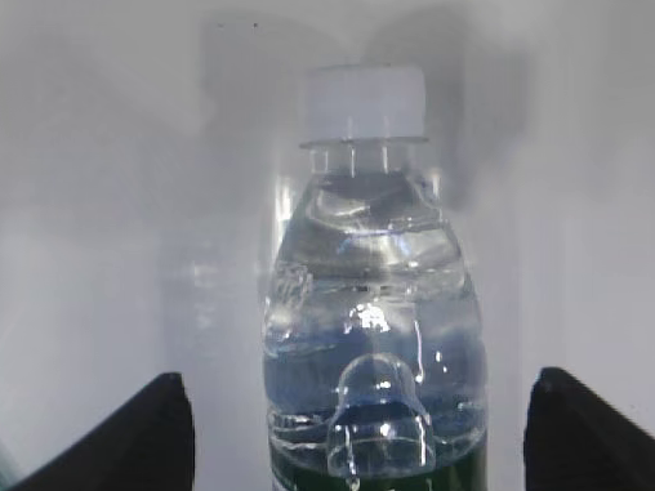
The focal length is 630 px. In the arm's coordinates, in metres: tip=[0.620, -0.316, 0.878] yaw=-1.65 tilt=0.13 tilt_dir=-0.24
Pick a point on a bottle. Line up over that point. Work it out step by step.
Bottle: at (373, 306)
Spot straight below the gripper: (350, 318)
Offset right in the picture ≈ 0.006 m
Offset up in the picture ≈ 0.002 m
Picture right, in the arm's axes = (cos(yaw), sin(yaw)) = (cos(-1.65), sin(-1.65)) = (-0.079, -0.997)
Picture up, in the arm's axes = (-sin(yaw), cos(yaw)) = (0.997, -0.079)
Move = offset right × picture right + offset up × picture up = 0.006 × (-0.079, -0.997) + 0.002 × (0.997, -0.079) = (0.002, -0.006) m
Target = tip + move = (0.620, -0.316) + (0.002, -0.006) = (0.622, -0.322) m
Distance to move = √(0.002² + (-0.006)²) = 0.006 m
Lined up before the move (within 0.02 m)? 0.006 < 0.02, so yes
